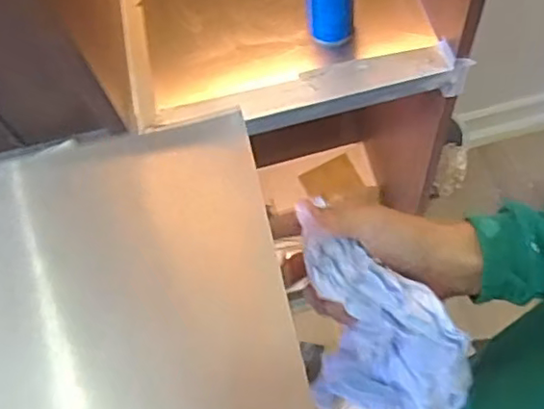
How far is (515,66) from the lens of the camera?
1.42 metres

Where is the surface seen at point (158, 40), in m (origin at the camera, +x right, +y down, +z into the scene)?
(-0.145, -0.218, 0.781)

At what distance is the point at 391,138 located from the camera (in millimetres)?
1482

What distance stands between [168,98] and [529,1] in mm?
904

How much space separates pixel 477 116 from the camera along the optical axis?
60.74 inches

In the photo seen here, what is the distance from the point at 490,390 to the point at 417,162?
1.12 meters

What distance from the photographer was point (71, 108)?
1177mm

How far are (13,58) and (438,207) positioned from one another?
1024 mm

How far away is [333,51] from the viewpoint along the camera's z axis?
0.77 m

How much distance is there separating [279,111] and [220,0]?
7.77 inches

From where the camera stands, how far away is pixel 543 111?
1591 mm

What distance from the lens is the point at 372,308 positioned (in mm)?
418

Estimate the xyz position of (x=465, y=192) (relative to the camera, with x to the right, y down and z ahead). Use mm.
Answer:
(515, -37, 1555)

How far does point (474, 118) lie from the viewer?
154.2 centimetres

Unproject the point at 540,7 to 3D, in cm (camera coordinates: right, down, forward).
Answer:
(61.1, -44.6, 125.0)

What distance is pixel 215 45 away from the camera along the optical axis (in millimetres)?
775
